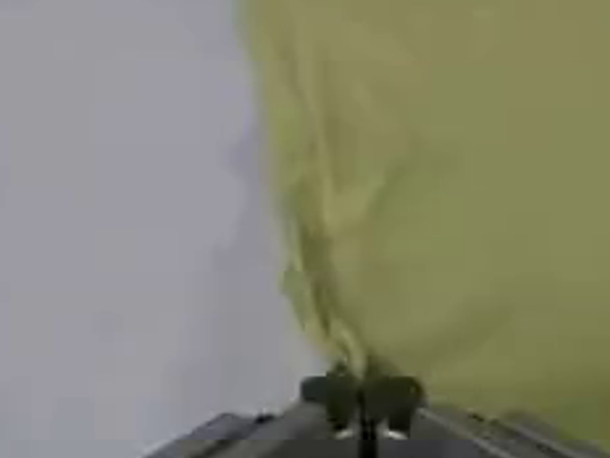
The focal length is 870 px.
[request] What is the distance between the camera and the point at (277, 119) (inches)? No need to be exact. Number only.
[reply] 14
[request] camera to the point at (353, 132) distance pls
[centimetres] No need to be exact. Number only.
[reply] 35
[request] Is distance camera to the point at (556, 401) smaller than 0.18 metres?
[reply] no
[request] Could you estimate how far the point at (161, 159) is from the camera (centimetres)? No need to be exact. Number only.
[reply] 34
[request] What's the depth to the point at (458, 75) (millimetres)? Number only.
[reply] 386
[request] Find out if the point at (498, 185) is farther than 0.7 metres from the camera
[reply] no
